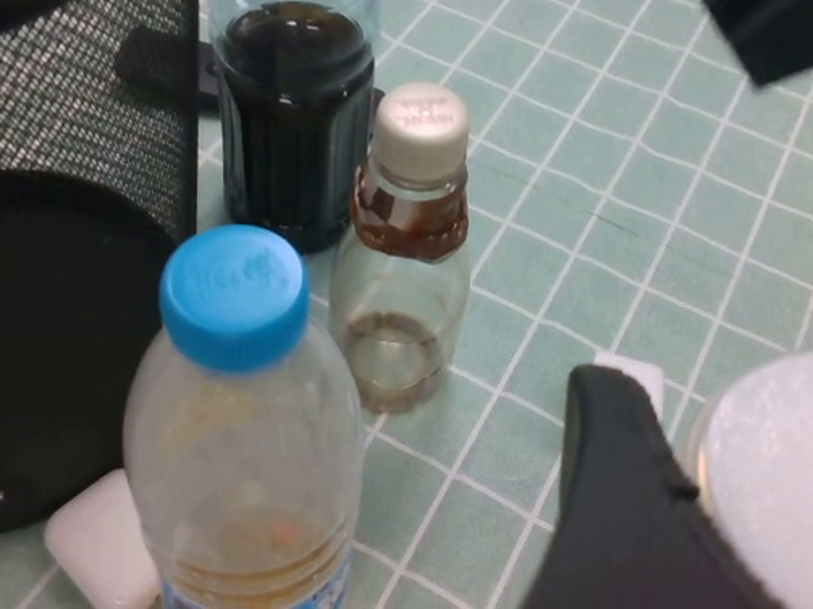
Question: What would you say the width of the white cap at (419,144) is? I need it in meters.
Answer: Close to 0.031 meters.

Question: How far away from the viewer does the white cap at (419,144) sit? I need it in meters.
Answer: 0.316 meters, roughly.

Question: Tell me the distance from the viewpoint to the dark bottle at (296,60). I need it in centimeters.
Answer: Close to 39.0 centimeters.

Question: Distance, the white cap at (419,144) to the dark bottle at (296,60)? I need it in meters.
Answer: Just about 0.098 meters.

